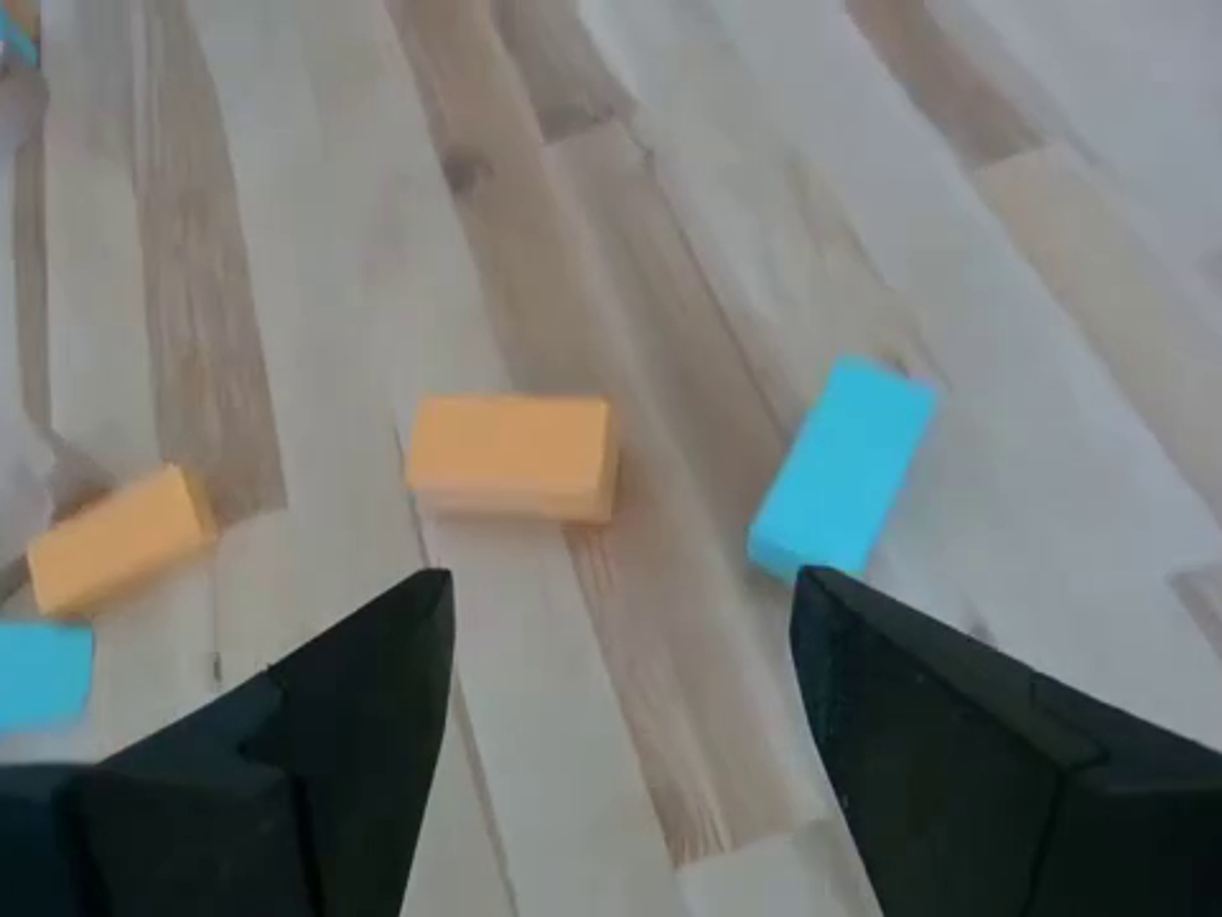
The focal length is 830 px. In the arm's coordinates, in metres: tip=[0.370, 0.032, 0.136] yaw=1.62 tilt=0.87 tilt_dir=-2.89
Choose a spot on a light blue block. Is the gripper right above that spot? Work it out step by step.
Light blue block: pixel (821, 520)
Spot straight below the gripper: (703, 760)
Error right in the picture ≈ 0.038 m
Error up in the picture ≈ 0.055 m
Picture right, in the arm's axes = (cos(yaw), sin(yaw)) = (cos(1.62), sin(1.62)) = (-0.049, 0.999)
Picture up, in the arm's axes = (-sin(yaw), cos(yaw)) = (-0.999, -0.049)
Move = error right × picture right + error up × picture up = 0.038 × (-0.049, 0.999) + 0.055 × (-0.999, -0.049) = (-0.057, 0.035) m
New position = tip + move = (0.370, 0.032) + (-0.057, 0.035) = (0.313, 0.067) m
Distance to move = √((-0.057)² + 0.035²) = 0.067 m
Lined up (within 0.02 m)? 0.067 ≥ 0.02, so no
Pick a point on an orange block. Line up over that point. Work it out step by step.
Orange block: pixel (515, 454)
Spot straight below the gripper: (703, 760)
Error right in the picture ≈ -0.045 m
Error up in the picture ≈ 0.082 m
Picture right, in the arm's axes = (cos(yaw), sin(yaw)) = (cos(1.62), sin(1.62)) = (-0.049, 0.999)
Picture up, in the arm's axes = (-sin(yaw), cos(yaw)) = (-0.999, -0.049)
Move = error right × picture right + error up × picture up = -0.045 × (-0.049, 0.999) + 0.082 × (-0.999, -0.049) = (-0.080, -0.049) m
New position = tip + move = (0.370, 0.032) + (-0.080, -0.049) = (0.290, -0.017) m
Distance to move = √((-0.080)² + (-0.049)²) = 0.094 m
Lined up already (within 0.02 m)? 0.094 ≥ 0.02, so no
